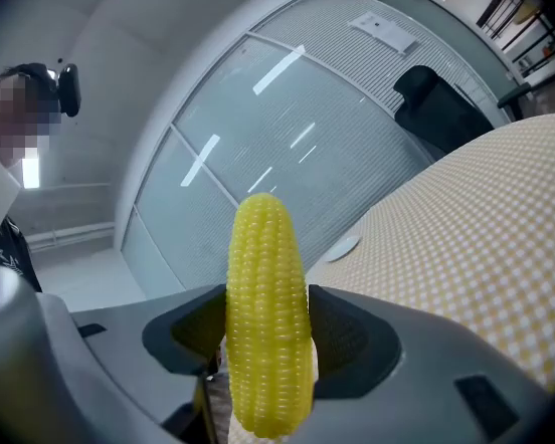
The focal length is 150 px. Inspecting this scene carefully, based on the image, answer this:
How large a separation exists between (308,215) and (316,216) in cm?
4.8

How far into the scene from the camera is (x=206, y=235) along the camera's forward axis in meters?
1.117

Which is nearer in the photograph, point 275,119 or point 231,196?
point 275,119

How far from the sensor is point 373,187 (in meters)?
0.770

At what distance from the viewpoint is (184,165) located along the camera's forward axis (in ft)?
3.522

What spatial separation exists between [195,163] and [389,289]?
131.2 cm

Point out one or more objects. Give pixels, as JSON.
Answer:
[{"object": "yellow corn cob", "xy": [266, 318]}]

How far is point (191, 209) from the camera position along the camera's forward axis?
3.670ft

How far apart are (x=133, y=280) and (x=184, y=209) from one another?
1.724 meters

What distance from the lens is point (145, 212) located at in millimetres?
1309

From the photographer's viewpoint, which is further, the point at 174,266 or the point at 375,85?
the point at 174,266

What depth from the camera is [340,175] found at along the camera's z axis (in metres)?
0.806

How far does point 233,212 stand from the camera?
102.1cm

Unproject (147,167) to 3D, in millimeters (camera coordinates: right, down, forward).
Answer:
(-1337, -547, 1190)

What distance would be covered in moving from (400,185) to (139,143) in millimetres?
2431

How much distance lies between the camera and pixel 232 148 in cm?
94.1

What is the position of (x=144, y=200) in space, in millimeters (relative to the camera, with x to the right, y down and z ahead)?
(-1432, -212, 1287)

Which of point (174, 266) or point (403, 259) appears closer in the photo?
point (403, 259)
